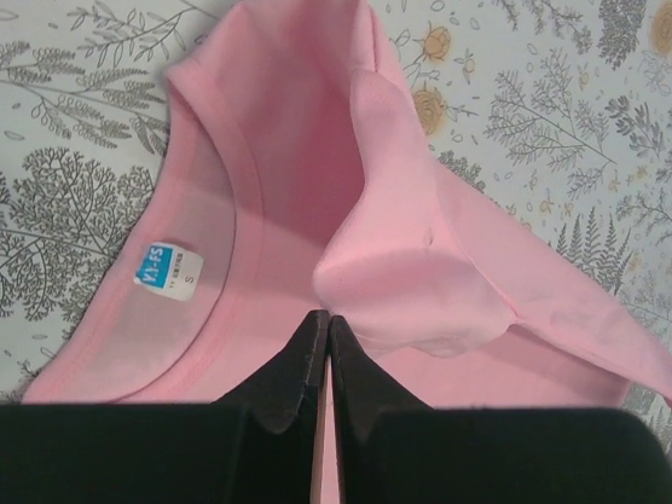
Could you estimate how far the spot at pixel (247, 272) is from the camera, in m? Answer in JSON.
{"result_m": 0.259}
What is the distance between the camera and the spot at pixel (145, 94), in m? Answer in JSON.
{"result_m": 0.209}
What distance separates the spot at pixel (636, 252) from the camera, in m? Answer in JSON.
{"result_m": 0.467}
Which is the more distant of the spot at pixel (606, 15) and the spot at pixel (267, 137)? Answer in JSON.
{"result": "spot at pixel (606, 15)"}
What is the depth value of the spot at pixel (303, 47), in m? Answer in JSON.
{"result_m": 0.217}
